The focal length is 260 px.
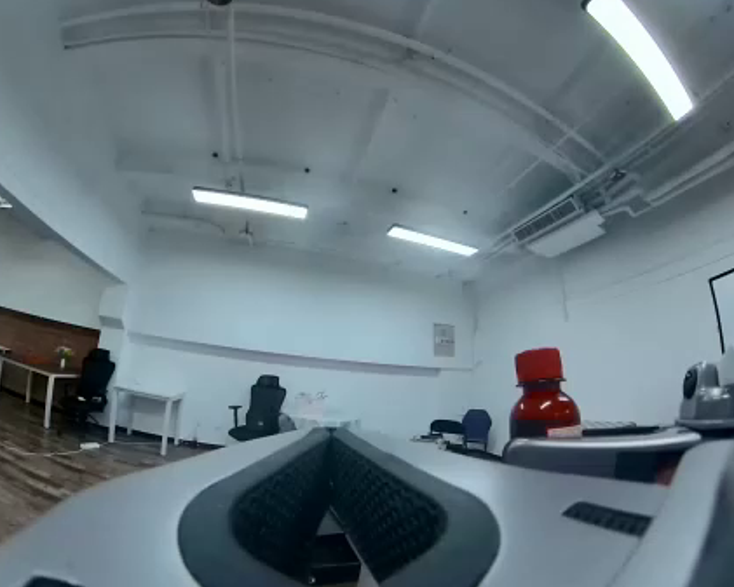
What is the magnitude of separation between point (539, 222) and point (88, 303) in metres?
6.628

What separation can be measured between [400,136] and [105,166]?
3.482 meters

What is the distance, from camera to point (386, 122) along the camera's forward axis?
2471mm

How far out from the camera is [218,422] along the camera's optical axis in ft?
10.698

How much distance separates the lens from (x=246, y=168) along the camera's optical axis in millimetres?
2907

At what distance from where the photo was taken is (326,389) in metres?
3.982

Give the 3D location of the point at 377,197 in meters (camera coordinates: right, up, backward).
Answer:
(0.163, 1.330, -3.561)

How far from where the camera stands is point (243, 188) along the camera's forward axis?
2.869 m

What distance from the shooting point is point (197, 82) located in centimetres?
180.8

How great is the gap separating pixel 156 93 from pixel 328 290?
11.762 ft

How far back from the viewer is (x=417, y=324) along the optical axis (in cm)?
480.2

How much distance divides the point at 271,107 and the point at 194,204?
6.704 feet

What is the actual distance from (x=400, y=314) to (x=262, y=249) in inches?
104.31

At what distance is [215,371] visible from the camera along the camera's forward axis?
343.5 cm

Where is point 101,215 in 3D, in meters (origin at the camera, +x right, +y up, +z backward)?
(-3.144, 0.986, -2.174)

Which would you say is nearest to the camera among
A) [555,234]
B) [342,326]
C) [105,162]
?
[105,162]

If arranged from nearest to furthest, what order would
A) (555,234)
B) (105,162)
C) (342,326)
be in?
1. (105,162)
2. (555,234)
3. (342,326)

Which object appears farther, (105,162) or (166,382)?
(166,382)

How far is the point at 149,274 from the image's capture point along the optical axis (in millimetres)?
3342

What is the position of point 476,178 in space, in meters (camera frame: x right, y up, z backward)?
(1.423, 1.457, -3.164)

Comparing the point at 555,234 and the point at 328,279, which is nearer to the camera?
the point at 555,234

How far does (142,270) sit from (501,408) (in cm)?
643.3

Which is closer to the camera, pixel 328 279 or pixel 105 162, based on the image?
pixel 105 162
